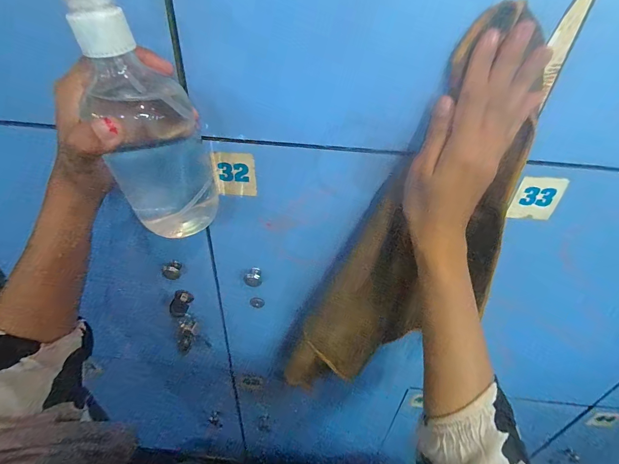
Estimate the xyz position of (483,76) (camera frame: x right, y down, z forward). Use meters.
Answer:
(0.128, -0.114, 0.232)

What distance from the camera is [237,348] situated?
0.460 meters

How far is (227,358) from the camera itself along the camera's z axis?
17.87 inches

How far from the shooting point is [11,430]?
25.8cm

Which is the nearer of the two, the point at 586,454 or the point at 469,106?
the point at 469,106

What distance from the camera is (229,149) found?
0.989 feet

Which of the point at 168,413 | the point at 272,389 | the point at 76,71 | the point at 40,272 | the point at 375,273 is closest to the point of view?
the point at 76,71

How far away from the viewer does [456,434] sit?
0.266 meters

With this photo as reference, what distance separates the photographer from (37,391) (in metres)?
0.264

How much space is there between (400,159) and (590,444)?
673mm

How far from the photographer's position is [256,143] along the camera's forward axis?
0.973 ft

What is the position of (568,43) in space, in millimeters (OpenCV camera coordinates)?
(191, -139, 233)

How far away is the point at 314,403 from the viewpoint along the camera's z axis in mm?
487

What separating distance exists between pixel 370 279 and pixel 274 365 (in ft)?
0.780

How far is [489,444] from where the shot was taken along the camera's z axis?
257 mm

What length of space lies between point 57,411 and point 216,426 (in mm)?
210

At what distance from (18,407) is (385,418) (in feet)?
1.385

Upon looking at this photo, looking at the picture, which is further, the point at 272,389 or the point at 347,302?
the point at 272,389

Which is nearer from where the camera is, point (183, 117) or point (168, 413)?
point (183, 117)

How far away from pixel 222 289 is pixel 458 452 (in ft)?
1.000

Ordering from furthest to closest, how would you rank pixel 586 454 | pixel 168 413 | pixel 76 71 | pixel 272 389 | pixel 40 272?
pixel 586 454 > pixel 272 389 > pixel 168 413 > pixel 40 272 > pixel 76 71

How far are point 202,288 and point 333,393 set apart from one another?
26.0cm

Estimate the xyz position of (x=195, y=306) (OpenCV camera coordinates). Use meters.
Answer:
(-0.154, 0.101, 0.428)
